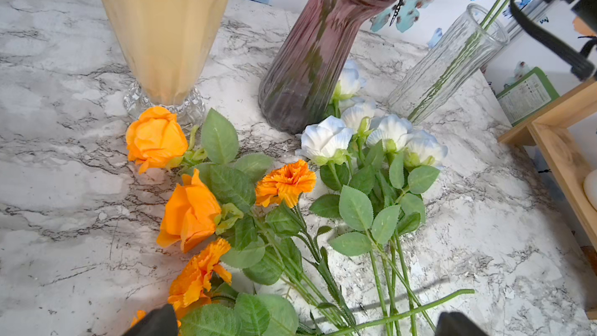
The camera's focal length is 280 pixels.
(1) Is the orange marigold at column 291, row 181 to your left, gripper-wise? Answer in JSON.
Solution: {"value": true}
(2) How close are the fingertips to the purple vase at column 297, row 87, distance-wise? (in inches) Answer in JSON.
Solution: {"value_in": 11.8}
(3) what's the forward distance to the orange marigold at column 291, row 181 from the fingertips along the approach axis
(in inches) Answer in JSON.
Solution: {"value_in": 7.5}
